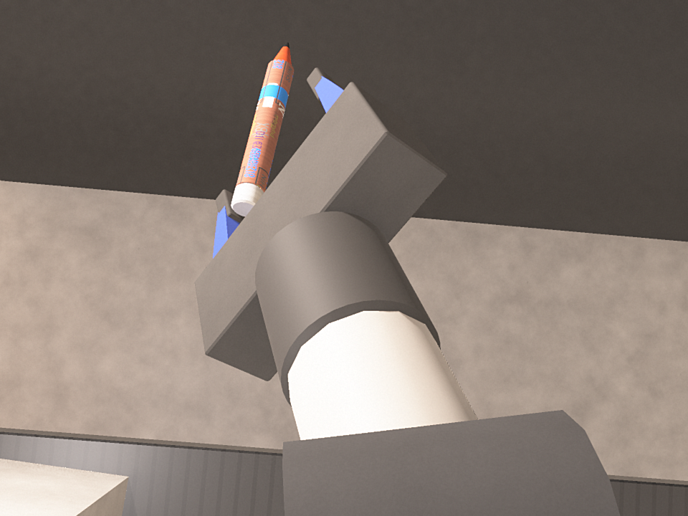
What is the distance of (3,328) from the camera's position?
1.411 metres

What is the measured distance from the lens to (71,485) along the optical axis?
62.0cm

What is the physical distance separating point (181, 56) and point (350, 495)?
61.6cm

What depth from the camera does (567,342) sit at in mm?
1455

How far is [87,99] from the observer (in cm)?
87.5

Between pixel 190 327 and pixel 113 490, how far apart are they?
79.9 cm

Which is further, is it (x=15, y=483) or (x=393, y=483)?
(x=15, y=483)

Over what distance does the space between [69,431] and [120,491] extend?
802 millimetres

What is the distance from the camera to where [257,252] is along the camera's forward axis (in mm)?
307

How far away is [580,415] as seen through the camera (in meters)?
1.441

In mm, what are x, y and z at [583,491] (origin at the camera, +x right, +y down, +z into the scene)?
(52, 50, 165)

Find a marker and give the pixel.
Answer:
(264,133)

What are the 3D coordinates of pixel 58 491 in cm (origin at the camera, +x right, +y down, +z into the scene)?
(-22.2, 18.2, 59.2)

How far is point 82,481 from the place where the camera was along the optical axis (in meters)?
0.642

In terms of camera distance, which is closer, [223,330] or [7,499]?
[223,330]

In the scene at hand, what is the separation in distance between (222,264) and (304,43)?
0.378 m

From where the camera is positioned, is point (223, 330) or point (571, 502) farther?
point (223, 330)

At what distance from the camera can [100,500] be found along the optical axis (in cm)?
59.6
